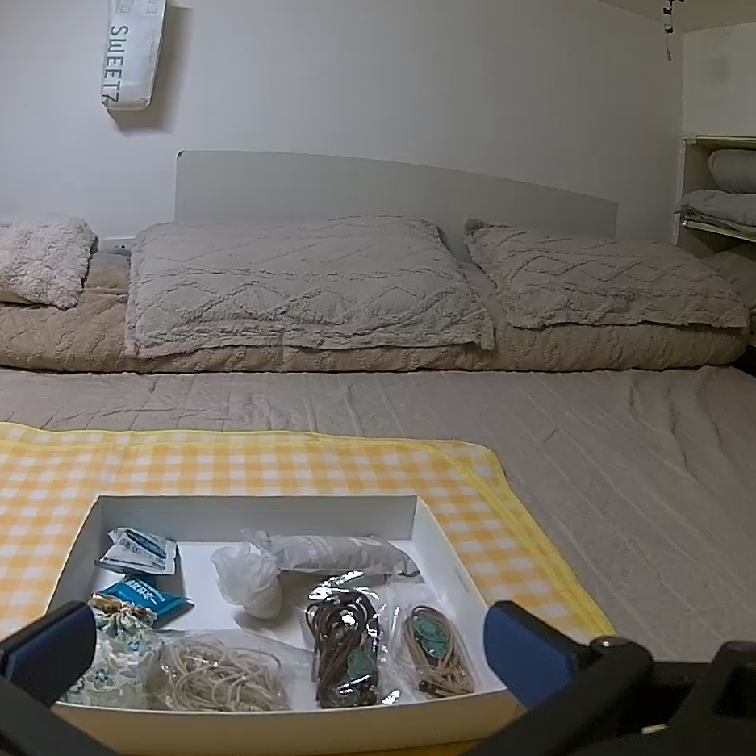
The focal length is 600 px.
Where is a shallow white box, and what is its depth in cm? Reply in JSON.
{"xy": [447, 570], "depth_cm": 50.3}
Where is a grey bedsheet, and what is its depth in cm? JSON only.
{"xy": [686, 478], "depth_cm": 73.0}
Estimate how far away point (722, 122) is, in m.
1.13
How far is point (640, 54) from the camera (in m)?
1.19
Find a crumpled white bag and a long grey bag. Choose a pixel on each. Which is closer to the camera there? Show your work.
Crumpled white bag: at (250, 583), depth ≈ 45.7 cm
Long grey bag: at (339, 555), depth ≈ 51.5 cm
Comparison: 45.7 < 51.5
Closer to the camera: crumpled white bag
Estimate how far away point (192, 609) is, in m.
0.48
